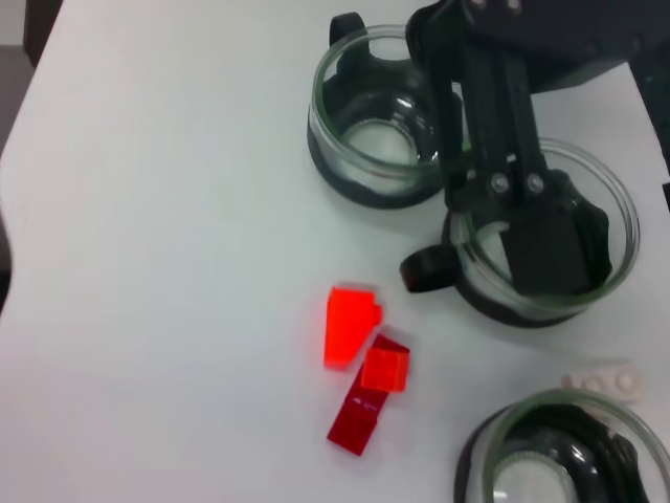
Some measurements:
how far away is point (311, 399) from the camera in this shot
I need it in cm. 27.3cm
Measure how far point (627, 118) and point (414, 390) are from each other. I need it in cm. 20.1cm
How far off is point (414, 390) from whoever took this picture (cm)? 28.1cm
